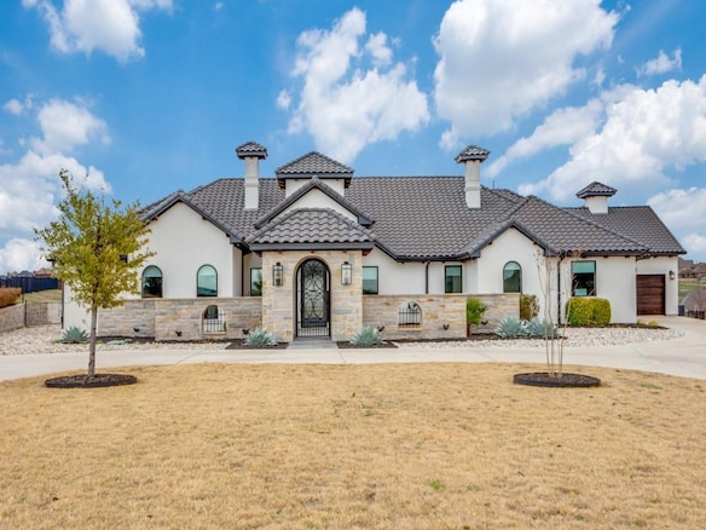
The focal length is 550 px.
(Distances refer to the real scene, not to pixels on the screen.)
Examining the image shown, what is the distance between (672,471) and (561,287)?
19556mm

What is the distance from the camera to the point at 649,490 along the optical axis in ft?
17.8

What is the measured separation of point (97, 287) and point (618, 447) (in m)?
9.94

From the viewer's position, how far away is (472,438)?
707 cm

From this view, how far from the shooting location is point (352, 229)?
61.4 feet

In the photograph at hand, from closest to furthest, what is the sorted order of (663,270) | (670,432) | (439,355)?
(670,432)
(439,355)
(663,270)

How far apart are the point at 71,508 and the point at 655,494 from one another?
5.41m

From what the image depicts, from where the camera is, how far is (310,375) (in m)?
11.7

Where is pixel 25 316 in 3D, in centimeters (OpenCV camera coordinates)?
(-1673, 263, 2810)

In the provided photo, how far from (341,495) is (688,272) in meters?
87.2

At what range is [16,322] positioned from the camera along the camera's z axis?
2701 cm

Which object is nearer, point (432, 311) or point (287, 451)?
point (287, 451)

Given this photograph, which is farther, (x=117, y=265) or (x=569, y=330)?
(x=569, y=330)

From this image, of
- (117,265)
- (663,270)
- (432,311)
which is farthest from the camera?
(663,270)

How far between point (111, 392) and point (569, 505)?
27.0 feet

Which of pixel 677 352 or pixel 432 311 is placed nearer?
pixel 677 352

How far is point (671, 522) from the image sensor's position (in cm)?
472

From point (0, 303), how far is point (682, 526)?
28885mm

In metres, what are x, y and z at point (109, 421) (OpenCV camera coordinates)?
(-3.52, 2.26, 7.97)

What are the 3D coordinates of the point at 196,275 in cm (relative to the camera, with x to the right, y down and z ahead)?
(-647, 42, 2278)

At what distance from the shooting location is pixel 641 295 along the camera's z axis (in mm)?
30277

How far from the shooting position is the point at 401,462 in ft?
20.1

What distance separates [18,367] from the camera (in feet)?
44.4
